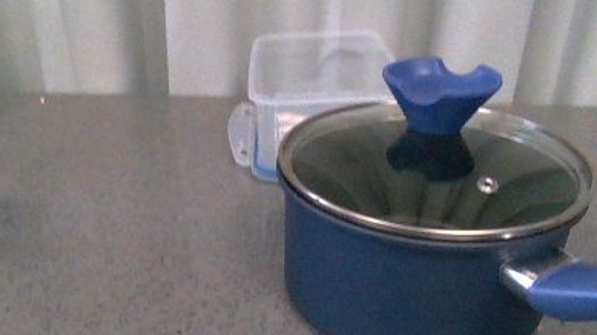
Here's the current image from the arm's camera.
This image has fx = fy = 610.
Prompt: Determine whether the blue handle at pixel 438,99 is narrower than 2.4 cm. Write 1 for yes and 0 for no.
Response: 0

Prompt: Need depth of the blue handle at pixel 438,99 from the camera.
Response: approx. 300 mm

